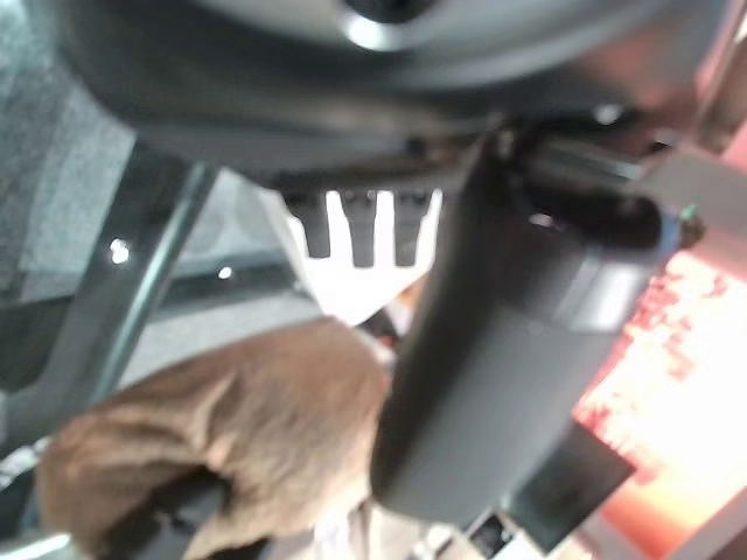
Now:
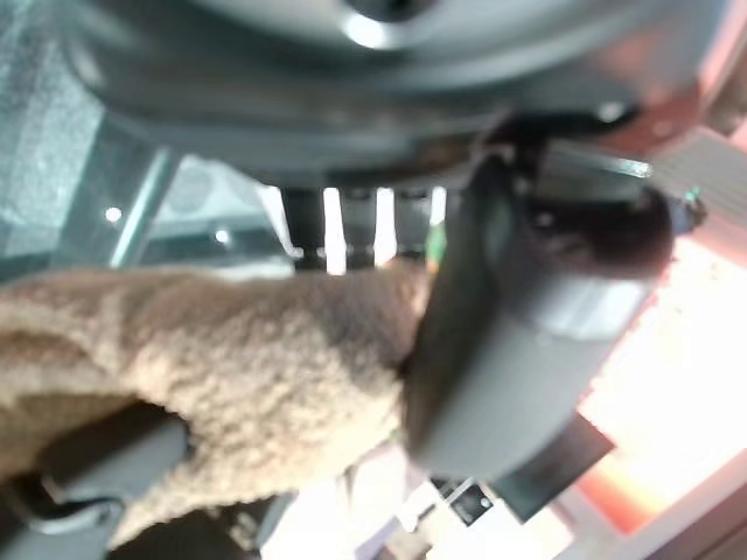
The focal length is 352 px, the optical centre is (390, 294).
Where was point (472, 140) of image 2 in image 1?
on the gripper
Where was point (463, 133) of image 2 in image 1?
on the gripper
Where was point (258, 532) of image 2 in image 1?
out of view
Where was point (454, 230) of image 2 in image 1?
on the gripper
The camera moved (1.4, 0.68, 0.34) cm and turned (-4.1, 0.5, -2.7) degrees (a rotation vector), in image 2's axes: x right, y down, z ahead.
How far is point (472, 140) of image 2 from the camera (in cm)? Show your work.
In image 1: it moves with the camera, so can't triangulate
Estimated depth ≈ 5.7 cm
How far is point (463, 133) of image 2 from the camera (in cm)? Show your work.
In image 1: it moves with the camera, so can't triangulate
Estimated depth ≈ 5.5 cm
